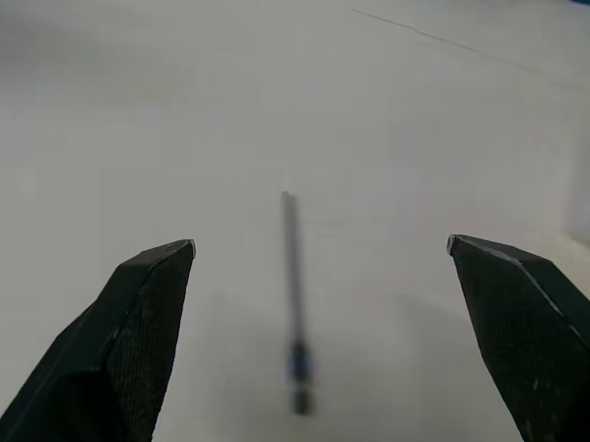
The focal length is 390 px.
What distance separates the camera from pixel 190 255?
0.100 metres

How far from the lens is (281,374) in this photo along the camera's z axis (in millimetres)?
127

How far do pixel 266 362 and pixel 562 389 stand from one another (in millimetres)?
87

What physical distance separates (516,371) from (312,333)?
0.075 meters

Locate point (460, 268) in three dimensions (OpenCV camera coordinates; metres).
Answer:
(0.042, 0.012, 0.099)

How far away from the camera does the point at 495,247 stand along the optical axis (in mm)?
87

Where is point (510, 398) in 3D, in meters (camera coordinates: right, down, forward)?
(0.042, 0.034, 0.075)

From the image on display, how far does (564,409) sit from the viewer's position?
0.205ft

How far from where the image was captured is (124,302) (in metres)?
0.065

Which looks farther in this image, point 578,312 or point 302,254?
point 302,254

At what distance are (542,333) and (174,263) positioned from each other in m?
0.073

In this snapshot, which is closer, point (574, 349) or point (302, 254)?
point (574, 349)

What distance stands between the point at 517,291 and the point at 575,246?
138 mm

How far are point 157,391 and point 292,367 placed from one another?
0.208 feet

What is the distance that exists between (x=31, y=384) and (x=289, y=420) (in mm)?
79

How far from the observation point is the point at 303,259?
0.163 metres

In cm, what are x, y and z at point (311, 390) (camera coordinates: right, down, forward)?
(0.5, 5.4, 12.4)

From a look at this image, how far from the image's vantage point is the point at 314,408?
12.0cm

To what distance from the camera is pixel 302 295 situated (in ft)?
0.495

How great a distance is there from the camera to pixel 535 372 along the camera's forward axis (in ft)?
0.226
